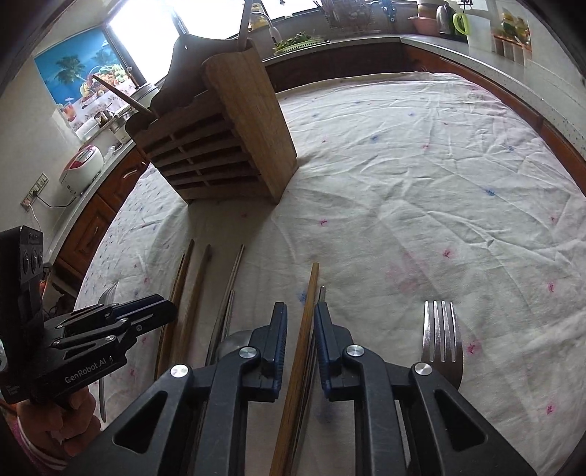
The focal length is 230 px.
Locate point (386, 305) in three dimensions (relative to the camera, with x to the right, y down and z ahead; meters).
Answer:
(0.051, 0.032, 0.121)

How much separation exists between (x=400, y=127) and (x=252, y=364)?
26.8 cm

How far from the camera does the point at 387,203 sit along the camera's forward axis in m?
0.162

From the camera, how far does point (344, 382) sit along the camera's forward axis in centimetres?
6.5

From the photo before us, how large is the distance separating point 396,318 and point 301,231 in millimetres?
95

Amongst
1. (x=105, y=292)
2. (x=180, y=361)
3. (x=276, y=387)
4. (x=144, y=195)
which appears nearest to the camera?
(x=276, y=387)

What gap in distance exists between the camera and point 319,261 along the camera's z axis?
0.502ft

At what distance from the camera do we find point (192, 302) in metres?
0.166

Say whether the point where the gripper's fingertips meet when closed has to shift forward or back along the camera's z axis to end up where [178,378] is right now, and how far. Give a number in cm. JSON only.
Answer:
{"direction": "back", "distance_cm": 7.1}

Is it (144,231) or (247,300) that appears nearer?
(247,300)

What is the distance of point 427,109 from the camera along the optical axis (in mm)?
224

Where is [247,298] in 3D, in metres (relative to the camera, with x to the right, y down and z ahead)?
(-0.036, 0.033, 0.155)

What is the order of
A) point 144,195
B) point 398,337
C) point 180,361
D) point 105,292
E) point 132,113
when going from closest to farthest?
point 398,337 < point 180,361 < point 105,292 < point 144,195 < point 132,113

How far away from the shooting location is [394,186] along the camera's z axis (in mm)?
168

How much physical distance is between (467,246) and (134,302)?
0.262m

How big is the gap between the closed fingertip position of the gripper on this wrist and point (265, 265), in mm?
51

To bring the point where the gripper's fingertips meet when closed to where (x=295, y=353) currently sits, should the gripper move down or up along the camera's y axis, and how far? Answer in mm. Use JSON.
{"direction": "down", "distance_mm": 23}

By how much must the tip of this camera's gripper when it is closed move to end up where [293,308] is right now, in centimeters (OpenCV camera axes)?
(-0.4, -0.1, 1.1)

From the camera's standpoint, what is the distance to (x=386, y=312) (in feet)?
0.390

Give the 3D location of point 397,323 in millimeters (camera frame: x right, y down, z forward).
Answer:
(56, 41, 113)

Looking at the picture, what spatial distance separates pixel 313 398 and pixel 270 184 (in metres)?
0.165

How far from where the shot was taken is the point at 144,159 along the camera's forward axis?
99.2 cm

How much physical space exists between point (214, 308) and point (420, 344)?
0.466ft

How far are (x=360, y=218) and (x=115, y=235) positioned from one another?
41.0 cm

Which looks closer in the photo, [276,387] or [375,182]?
[276,387]

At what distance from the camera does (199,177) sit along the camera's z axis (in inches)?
8.04
